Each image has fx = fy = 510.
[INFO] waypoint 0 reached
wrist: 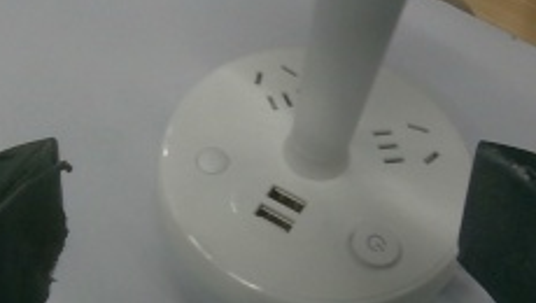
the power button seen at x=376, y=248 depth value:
17.2 centimetres
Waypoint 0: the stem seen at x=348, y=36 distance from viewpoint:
13.6 centimetres
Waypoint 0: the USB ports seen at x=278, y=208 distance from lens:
17.7 centimetres
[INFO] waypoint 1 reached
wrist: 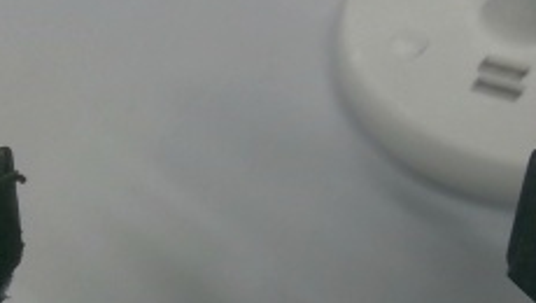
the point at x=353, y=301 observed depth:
16.1 centimetres
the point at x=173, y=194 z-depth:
18.2 centimetres
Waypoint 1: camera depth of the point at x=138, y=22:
23.2 centimetres
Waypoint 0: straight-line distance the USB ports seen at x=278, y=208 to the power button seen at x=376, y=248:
3.4 centimetres
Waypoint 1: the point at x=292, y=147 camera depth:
19.1 centimetres
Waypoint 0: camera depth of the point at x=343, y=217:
17.8 centimetres
